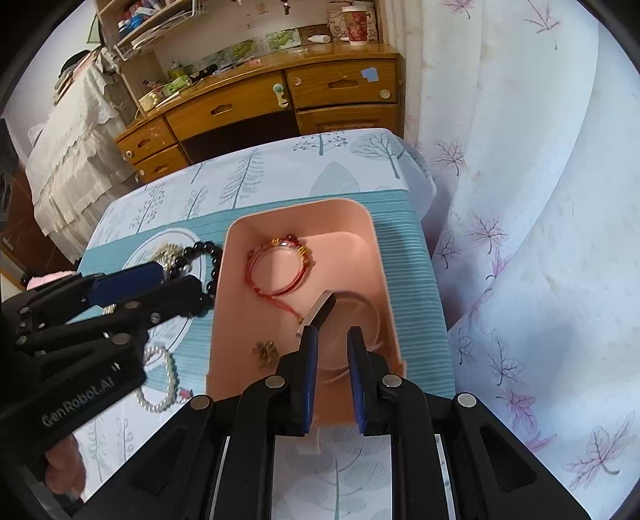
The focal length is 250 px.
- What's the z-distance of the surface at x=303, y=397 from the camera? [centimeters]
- 7.4 cm
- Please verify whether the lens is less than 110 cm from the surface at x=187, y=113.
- yes
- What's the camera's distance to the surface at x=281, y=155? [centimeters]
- 34.1 cm
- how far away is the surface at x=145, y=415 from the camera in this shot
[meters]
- 0.177 m
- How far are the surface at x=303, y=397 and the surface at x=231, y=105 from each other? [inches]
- 35.8 in
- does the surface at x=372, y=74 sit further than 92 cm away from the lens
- no
